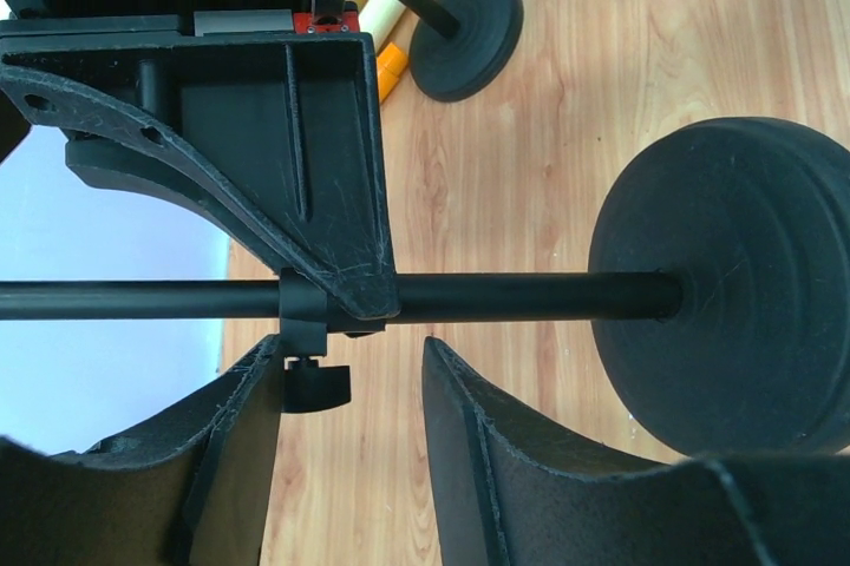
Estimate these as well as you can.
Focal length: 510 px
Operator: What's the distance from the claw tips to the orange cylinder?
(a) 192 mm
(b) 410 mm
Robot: b
